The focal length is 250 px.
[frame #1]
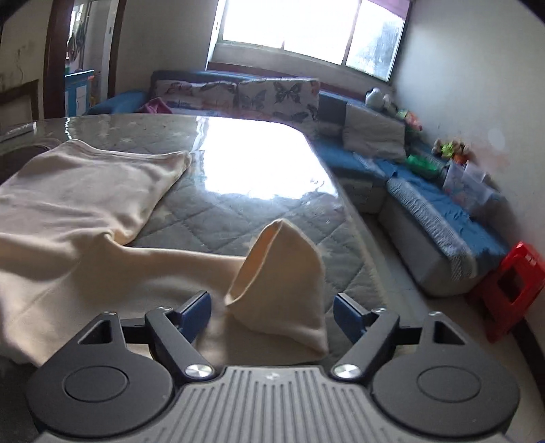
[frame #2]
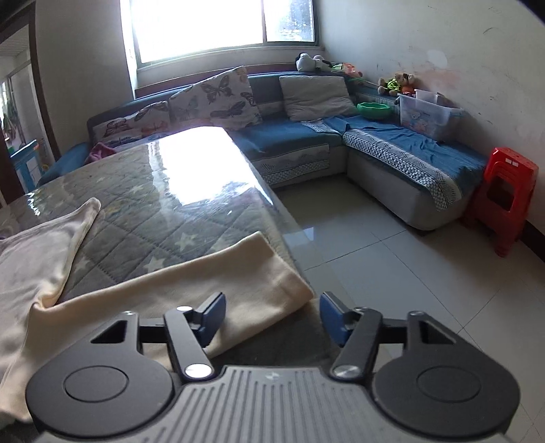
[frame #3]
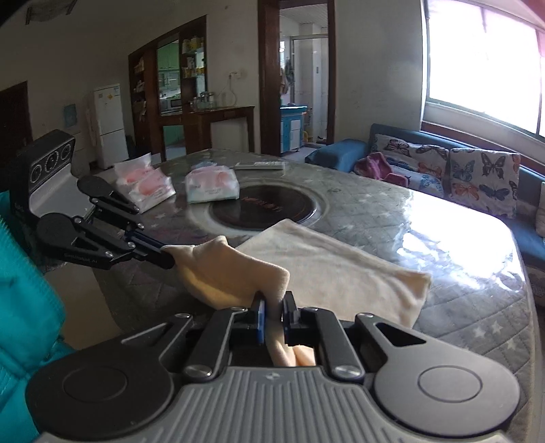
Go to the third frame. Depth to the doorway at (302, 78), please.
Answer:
approximately 3.835 m
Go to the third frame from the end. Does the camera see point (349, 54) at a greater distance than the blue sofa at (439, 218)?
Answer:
yes
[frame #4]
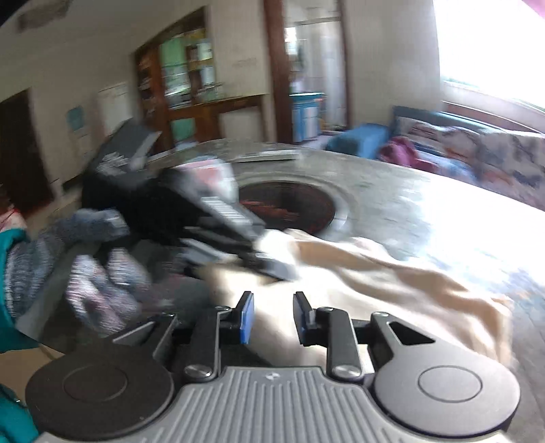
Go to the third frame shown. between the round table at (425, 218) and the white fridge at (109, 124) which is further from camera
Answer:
the white fridge
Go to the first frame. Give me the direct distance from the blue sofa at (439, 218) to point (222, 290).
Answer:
approximately 1.353 m
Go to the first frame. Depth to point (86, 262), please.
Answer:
approximately 0.143 m
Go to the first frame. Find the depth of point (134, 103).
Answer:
approximately 1.292 m
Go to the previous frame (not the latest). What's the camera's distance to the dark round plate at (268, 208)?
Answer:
approximately 0.561 m
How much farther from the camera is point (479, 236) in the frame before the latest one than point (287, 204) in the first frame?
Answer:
0.147 m
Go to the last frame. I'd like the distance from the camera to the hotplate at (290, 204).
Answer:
approximately 0.425 m
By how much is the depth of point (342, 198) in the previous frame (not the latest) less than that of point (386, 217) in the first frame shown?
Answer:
0.945 m
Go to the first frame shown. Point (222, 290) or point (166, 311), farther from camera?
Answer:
point (222, 290)
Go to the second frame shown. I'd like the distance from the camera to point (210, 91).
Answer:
approximately 1.566 m
